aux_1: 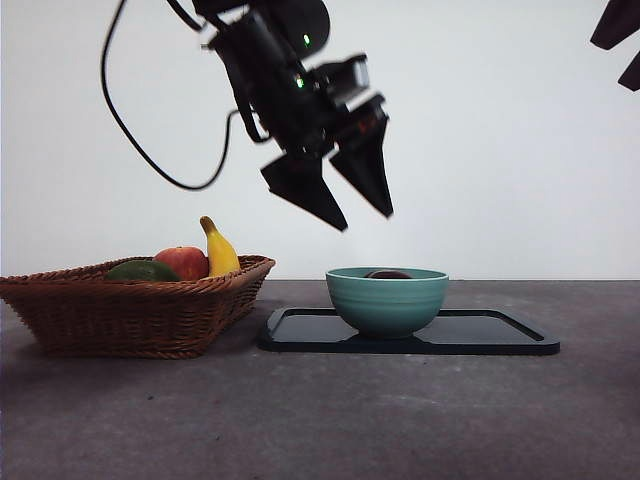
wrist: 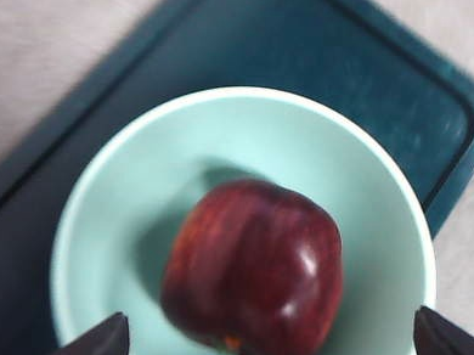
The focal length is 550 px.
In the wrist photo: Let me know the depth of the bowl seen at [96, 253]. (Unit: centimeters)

19.3 cm

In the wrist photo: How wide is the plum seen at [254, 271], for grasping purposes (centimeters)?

6.4 cm

